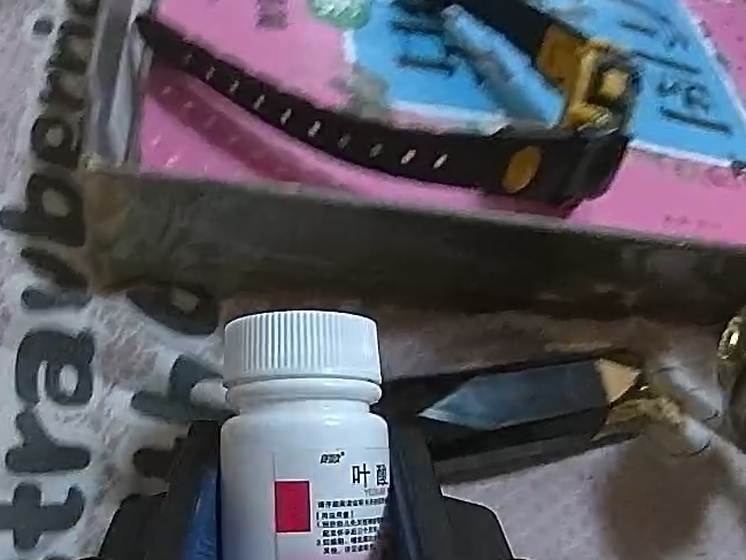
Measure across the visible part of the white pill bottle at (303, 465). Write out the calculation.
Actual size ≈ 2.5 cm
Opposite edges: (221, 466), (389, 465)
Size in the image = √((389 - 221)² + (466 - 465)²) = 168 px
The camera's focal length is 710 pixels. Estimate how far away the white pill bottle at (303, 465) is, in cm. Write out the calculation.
Depth = focal length · actual size / size in the image = 710 · 2.5 / 168 = 10.6 cm
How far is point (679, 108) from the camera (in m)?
0.233
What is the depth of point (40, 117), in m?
0.172
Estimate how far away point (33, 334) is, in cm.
13.4
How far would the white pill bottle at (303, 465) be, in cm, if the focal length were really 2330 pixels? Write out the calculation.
Depth = focal length · actual size / size in the image = 2330 · 2.5 / 168 = 34.7 cm
